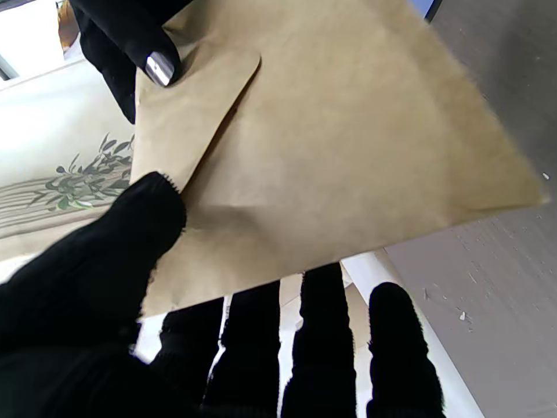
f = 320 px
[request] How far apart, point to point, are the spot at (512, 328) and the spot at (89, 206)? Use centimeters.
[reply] roughly 75.1 centimeters
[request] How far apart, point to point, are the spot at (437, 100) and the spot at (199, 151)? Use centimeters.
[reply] roughly 9.1 centimeters
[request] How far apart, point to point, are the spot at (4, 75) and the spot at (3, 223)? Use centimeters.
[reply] roughly 370.9 centimeters
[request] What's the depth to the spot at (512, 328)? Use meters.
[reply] roughly 0.311 meters
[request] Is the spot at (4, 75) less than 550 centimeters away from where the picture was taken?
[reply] yes
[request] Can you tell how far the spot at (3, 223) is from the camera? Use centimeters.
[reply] roughly 64.0 centimeters
